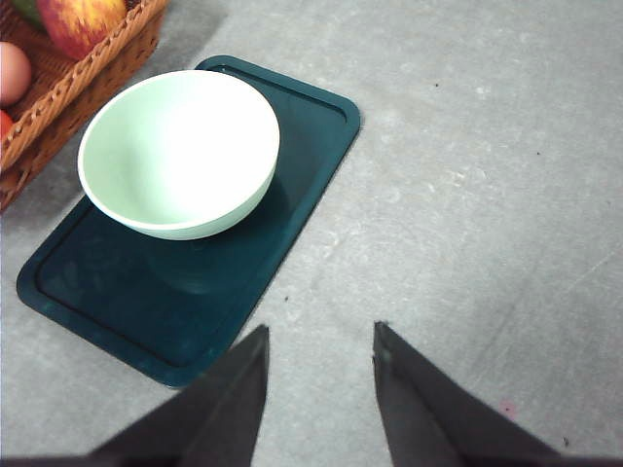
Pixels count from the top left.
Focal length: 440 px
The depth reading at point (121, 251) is 32.8 cm.
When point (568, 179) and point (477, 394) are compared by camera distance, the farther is point (568, 179).
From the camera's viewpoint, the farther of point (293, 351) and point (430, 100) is point (430, 100).
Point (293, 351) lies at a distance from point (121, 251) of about 14.9 cm.
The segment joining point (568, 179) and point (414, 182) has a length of 12.2 cm.
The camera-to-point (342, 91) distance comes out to 40.0 cm.
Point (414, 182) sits 35.5 cm from the camera.
